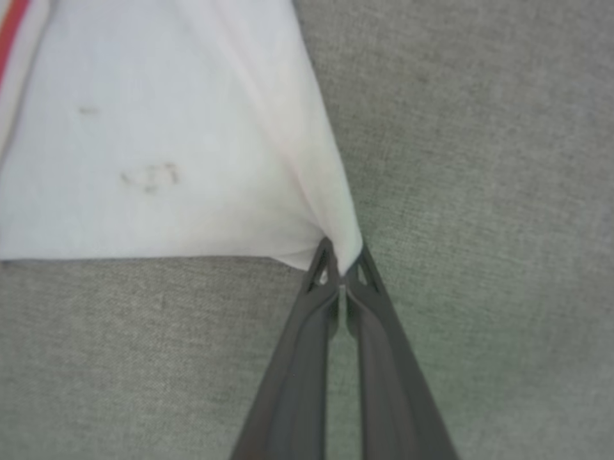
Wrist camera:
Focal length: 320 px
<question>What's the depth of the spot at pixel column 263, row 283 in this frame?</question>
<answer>roughly 10 cm</answer>
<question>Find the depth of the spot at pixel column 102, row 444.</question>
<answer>roughly 11 cm</answer>
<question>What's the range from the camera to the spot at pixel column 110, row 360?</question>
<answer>roughly 10 cm</answer>
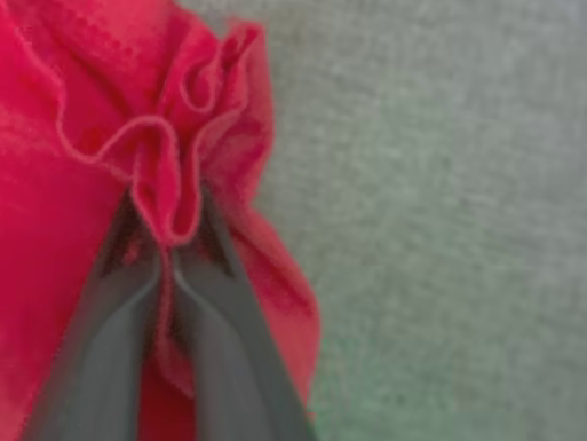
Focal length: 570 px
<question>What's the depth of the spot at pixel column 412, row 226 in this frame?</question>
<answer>roughly 10 cm</answer>
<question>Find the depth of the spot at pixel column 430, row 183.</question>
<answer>roughly 10 cm</answer>
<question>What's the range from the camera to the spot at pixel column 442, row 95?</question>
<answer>roughly 9 cm</answer>
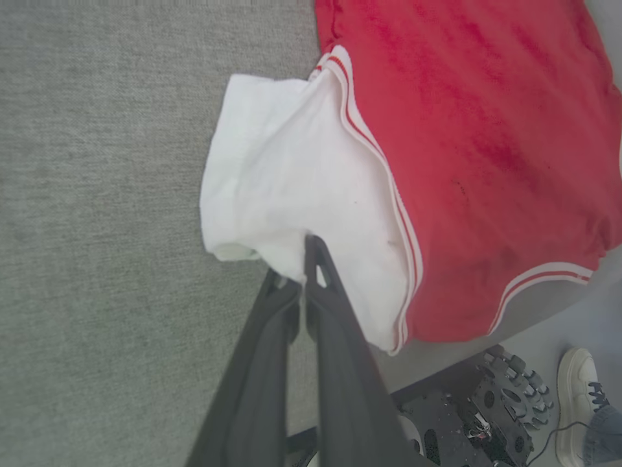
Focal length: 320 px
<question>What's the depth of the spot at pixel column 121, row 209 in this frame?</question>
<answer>roughly 13 cm</answer>
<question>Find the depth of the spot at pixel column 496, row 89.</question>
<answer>roughly 22 cm</answer>
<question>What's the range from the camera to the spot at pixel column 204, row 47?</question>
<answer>roughly 14 cm</answer>
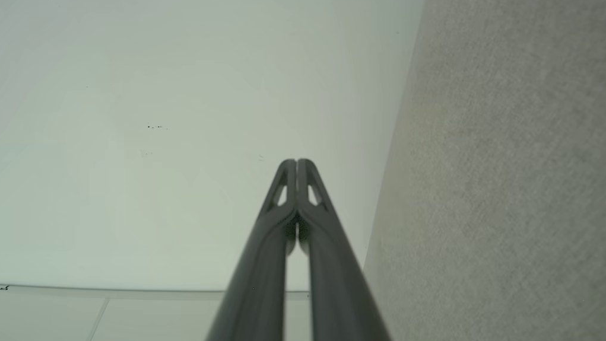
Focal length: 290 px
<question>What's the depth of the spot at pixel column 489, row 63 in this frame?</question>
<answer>roughly 19 cm</answer>
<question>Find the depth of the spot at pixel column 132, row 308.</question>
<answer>roughly 79 cm</answer>
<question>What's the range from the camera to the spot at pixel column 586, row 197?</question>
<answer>roughly 13 cm</answer>
